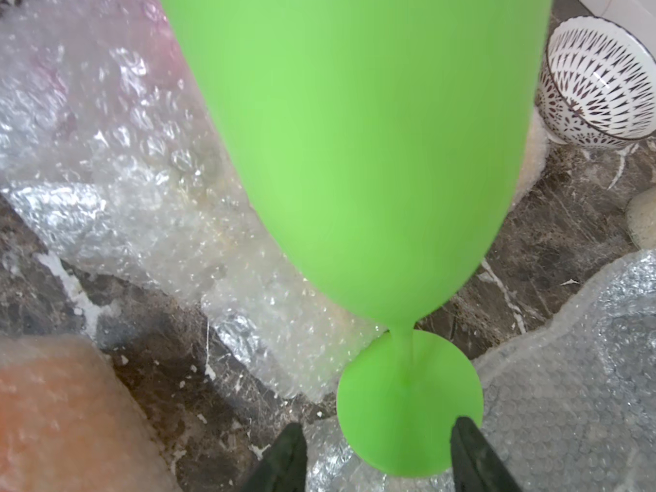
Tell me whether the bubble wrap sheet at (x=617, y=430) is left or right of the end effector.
right
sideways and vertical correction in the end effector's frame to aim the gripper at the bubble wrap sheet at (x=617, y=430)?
18.3cm right, 13.8cm down
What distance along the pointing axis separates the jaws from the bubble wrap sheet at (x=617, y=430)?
10.5cm
